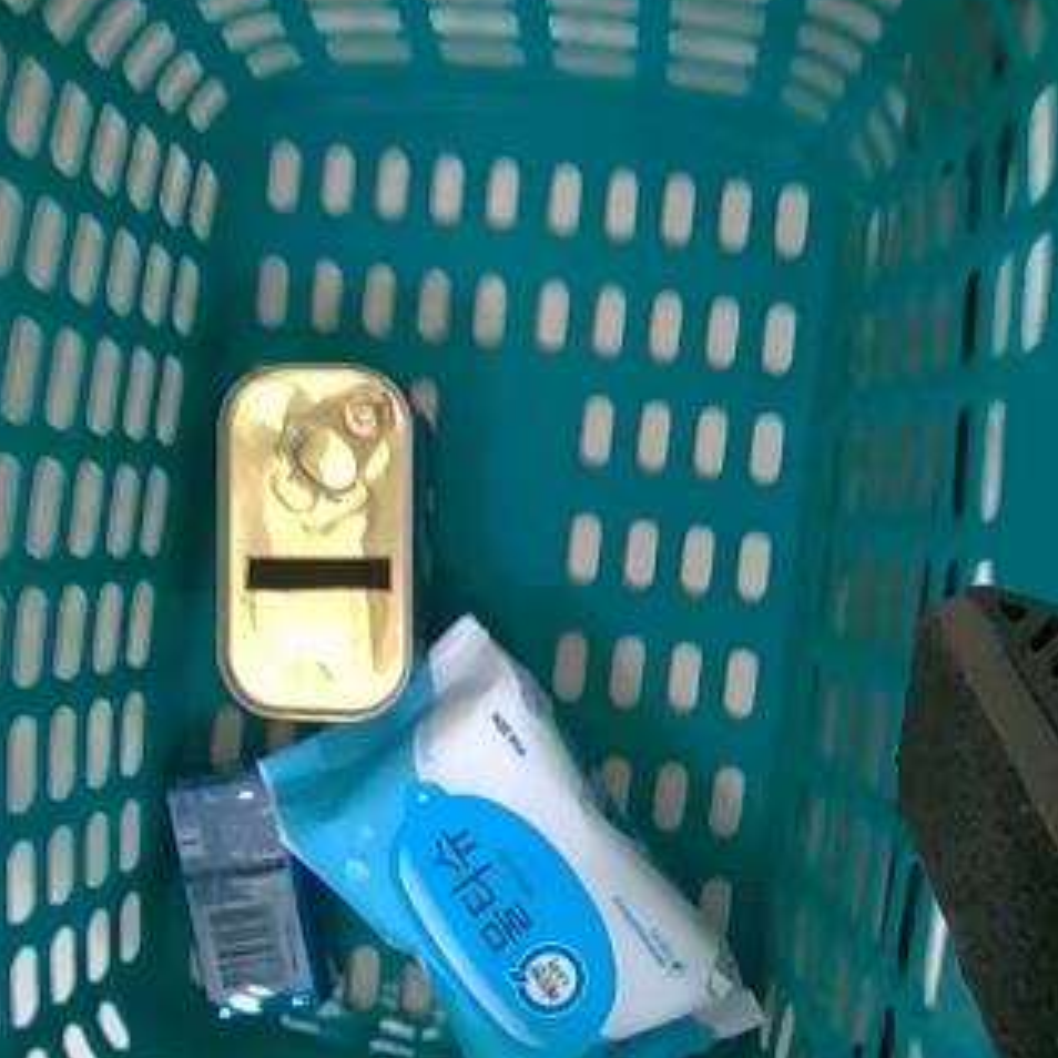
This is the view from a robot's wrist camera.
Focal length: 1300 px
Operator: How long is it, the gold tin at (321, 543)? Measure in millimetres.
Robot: I'd say 104 millimetres.
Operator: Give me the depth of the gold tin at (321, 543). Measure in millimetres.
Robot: Estimated at 376 millimetres.
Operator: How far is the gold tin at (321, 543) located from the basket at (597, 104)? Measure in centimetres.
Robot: About 16.5 centimetres, straight-line.
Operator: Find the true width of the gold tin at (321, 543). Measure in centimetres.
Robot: About 5.6 centimetres across.
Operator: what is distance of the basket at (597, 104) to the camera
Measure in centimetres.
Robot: The depth is 41.2 centimetres.
